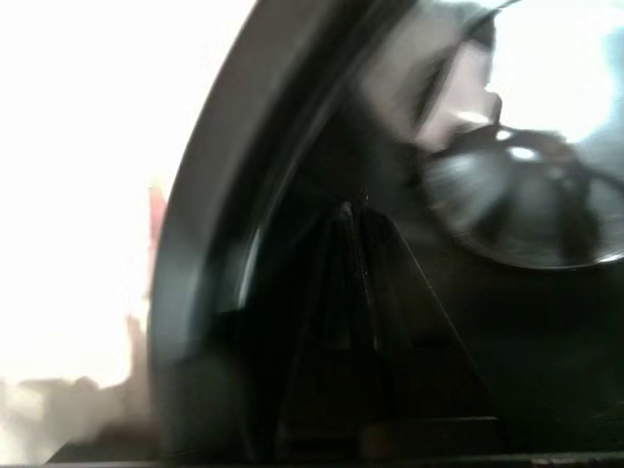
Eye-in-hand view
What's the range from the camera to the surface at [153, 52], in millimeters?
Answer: approximately 331mm
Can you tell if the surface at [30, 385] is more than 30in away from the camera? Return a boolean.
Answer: false
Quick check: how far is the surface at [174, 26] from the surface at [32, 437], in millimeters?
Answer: approximately 634mm
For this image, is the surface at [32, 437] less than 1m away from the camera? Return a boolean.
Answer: true
